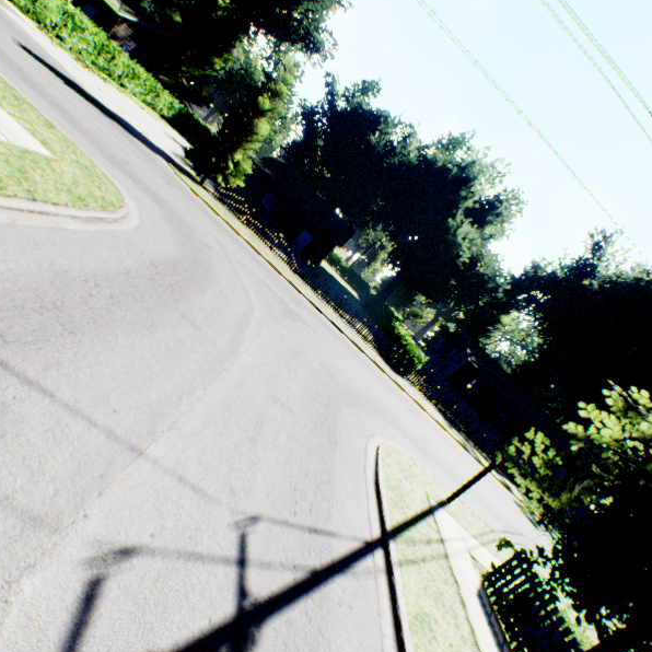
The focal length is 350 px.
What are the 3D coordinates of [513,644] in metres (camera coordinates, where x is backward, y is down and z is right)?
(-7.20, 6.65, 3.90)

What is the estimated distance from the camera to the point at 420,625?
5297 millimetres

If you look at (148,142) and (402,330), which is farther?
(402,330)

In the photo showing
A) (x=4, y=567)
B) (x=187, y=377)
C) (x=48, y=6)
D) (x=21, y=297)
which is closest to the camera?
(x=4, y=567)

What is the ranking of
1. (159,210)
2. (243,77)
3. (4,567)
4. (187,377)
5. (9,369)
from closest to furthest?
1. (4,567)
2. (9,369)
3. (187,377)
4. (159,210)
5. (243,77)

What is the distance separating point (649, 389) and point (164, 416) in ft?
192

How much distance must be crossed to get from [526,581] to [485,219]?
41.7 meters

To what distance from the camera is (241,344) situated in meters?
8.50

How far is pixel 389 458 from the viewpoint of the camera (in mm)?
9880

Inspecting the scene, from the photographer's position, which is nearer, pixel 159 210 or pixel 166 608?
pixel 166 608

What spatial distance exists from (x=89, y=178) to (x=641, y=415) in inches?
485

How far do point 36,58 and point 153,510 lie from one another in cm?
2085

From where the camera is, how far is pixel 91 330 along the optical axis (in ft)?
16.4

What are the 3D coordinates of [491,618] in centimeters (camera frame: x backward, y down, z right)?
(-718, 608, 344)

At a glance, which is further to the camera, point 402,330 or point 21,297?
point 402,330

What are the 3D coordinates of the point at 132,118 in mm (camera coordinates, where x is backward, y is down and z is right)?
(-22577, -13271, -12399)

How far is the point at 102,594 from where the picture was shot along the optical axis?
9.08ft

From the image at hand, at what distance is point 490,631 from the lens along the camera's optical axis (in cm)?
674

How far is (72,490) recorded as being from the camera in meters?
3.20

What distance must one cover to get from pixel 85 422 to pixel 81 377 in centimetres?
69

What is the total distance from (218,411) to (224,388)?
73 centimetres

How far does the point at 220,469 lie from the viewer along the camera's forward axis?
480 cm

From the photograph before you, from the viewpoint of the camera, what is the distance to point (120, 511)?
11.1ft
